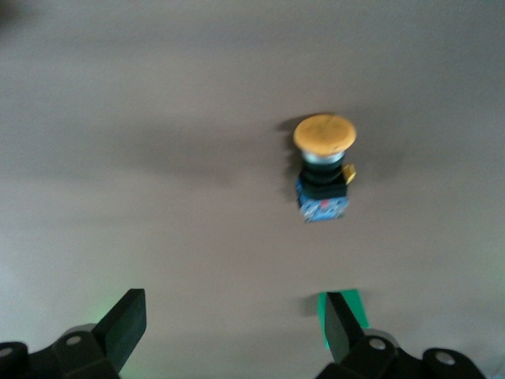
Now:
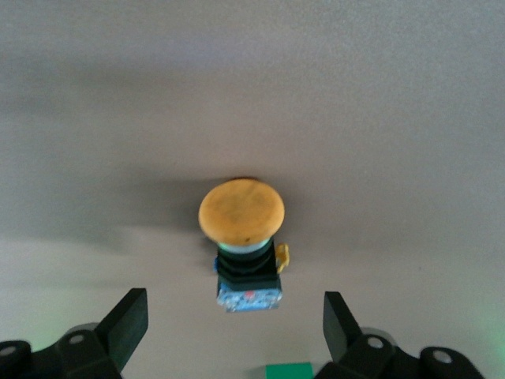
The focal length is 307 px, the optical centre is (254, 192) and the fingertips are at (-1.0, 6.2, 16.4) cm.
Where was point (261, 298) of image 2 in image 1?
[332, 207]
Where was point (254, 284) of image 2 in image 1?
[329, 193]
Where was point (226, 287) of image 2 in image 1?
[307, 198]
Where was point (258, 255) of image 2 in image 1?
[334, 167]
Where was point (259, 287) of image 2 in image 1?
[332, 195]
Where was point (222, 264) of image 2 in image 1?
[305, 178]
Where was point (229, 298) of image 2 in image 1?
[309, 207]
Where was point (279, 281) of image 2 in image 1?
[347, 192]
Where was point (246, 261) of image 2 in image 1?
[326, 172]
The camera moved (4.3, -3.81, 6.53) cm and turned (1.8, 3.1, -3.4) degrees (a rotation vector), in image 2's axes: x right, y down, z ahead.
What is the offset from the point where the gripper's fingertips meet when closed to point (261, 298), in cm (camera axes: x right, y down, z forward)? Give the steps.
Same point in image 1: (332, 207)
Lens distortion: small
Corrected for the turn = (332, 207) rotated by (-1.8, -3.1, 3.4) degrees = (313, 221)
Parallax in y = 221 - 298 = -77 px
Pixels from centre = 221 - 192 = 29 px
Depth = (focal length * move down - pixels from centre * move ahead) / parallax = (307 * (-3.81) - 29 * 6.53) / (-77) = (-1169.67 - 189.37) / (-77) = -1359.04 / (-77) = 17.6 cm
Right of the camera = (x - centre x) * depth / focal length = (261 - 254) * 17.6 / 307 = 0.4 cm
Down from the camera = (y - centre y) * depth / focal length = (298 - 192) * 17.6 / 307 = 6.1 cm
From the fingertips = (right, down, depth) - fingertips = (0.4, 6.1, 17.6) - (-1.0, 6.2, 16.4) = (1.4, -0.1, 1.2) cm
Between the fingers? maybe
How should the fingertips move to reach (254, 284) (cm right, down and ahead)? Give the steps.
Same point in image 1: (329, 193)
Lens distortion: small
Corrected for the turn = (329, 193) rotated by (-1.8, -3.1, 3.4) degrees = (311, 206)
Parallax in y = 206 - 284 = -78 px
Pixels from centre = 206 - 192 = 14 px
Depth = (focal length * move down - pixels from centre * move ahead) / parallax = (307 * (-3.81) - 14 * 6.53) / (-78) = (-1169.67 - 91.42) / (-78) = -1261.09 / (-78) = 16.2 cm
Right of the camera = (x - centre x) * depth / focal length = (254 - 254) * 16.2 / 307 = 0.0 cm
Down from the camera = (y - centre y) * depth / focal length = (284 - 192) * 16.2 / 307 = 4.9 cm
From the fingertips = (right, down, depth) - fingertips = (0.0, 4.9, 16.2) - (-1.0, 6.2, 16.4) = (1.0, -1.3, -0.2) cm
Between the fingers? maybe
